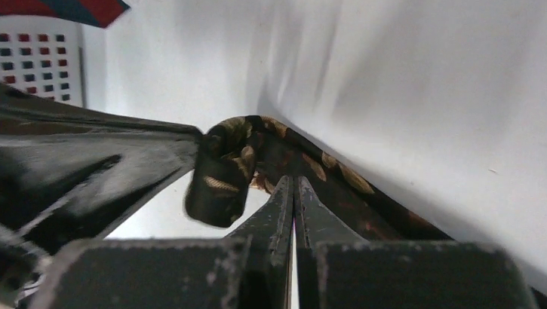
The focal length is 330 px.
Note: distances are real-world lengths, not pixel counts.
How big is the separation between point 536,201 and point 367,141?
2.70 inches

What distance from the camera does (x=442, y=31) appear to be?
11.9 centimetres

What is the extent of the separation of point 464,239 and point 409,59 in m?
0.079

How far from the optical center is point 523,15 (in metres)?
0.102

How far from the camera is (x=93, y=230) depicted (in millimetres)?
152

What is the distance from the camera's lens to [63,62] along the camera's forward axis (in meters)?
0.290

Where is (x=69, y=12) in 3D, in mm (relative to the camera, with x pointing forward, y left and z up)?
(216, 133, 93)

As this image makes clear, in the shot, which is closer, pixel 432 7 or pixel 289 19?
pixel 432 7

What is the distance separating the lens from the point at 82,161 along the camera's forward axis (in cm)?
13.7

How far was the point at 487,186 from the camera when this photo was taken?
0.399 feet

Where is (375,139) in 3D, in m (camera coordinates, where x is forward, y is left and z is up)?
(0.147, -0.047, 0.007)

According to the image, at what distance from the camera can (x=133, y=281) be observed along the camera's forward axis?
1.31 inches

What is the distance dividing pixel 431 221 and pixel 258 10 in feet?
0.446

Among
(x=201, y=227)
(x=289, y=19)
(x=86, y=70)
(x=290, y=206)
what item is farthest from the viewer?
(x=86, y=70)

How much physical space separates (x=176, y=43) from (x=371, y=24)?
13.8cm

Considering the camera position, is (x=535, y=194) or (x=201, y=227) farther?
(x=201, y=227)

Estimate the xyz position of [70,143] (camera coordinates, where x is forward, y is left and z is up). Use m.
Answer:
(0.131, 0.079, 0.004)

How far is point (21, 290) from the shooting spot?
13.9cm

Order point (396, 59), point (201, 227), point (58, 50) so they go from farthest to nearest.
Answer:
1. point (58, 50)
2. point (201, 227)
3. point (396, 59)

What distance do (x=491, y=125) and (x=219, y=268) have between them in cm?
12.2

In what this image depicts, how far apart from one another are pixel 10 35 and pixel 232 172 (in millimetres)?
229

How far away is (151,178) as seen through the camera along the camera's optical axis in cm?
14.9
